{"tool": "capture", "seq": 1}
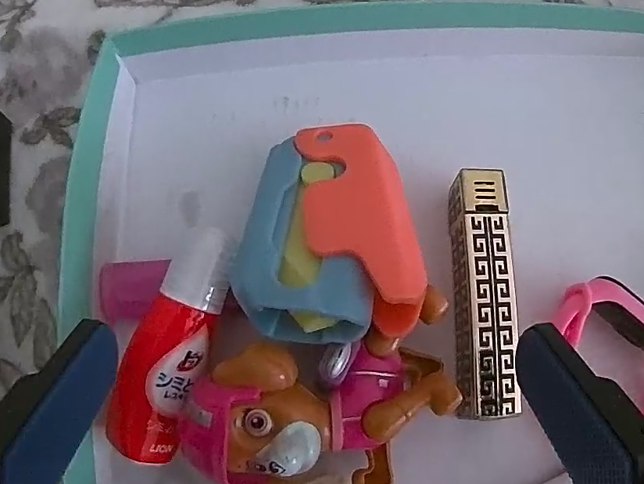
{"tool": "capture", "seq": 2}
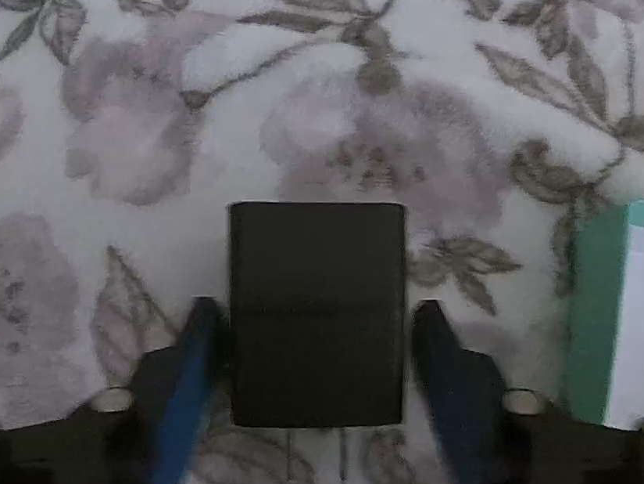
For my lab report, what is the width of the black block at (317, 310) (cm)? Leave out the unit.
3.9

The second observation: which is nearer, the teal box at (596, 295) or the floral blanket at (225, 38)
teal box

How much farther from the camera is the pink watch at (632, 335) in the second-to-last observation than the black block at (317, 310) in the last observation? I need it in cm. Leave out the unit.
3.2

